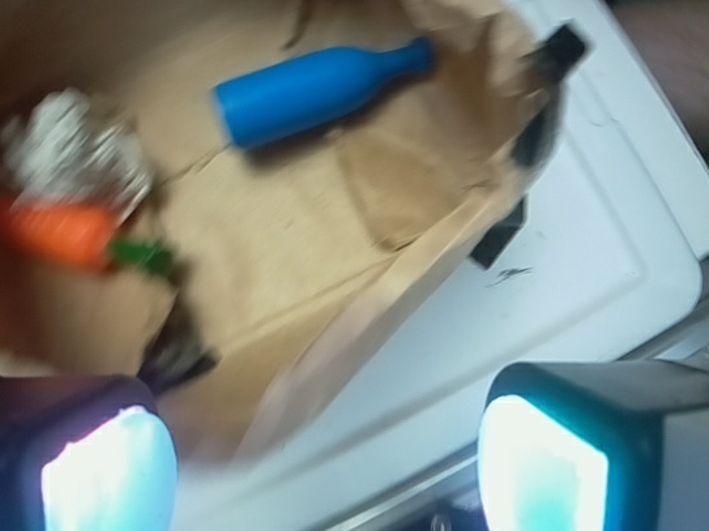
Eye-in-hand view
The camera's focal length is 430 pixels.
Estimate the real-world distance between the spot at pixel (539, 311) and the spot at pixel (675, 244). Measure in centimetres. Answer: 8.2 cm
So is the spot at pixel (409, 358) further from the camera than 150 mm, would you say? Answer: yep
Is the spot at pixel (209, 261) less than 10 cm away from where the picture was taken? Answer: nope
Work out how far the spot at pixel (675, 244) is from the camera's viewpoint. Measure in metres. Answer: 0.225 m
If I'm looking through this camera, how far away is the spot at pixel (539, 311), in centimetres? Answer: 21.9 cm
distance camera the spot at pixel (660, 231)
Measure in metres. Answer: 0.225 m
